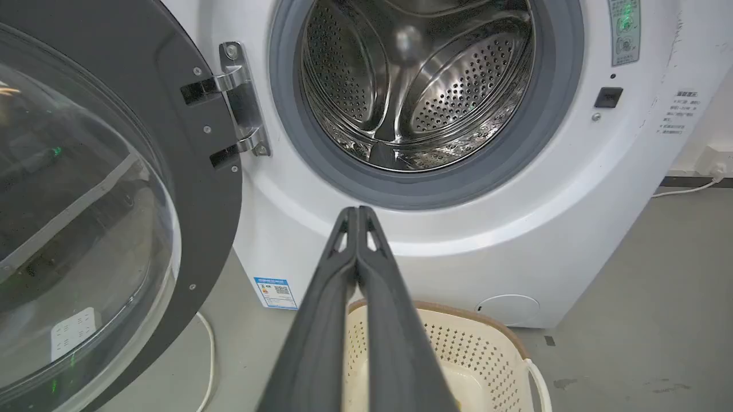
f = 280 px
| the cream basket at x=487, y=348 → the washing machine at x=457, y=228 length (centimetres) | 22.4 |
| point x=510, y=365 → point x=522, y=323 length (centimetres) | 14.7 |
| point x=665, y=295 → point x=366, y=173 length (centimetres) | 75.2 |
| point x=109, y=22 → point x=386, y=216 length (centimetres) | 36.7 |
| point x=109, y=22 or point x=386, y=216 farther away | point x=386, y=216 |
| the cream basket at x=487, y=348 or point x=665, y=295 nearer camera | cream basket at x=487, y=348 |
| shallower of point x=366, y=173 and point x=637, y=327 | point x=366, y=173 |
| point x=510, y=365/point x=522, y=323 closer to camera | point x=510, y=365 |
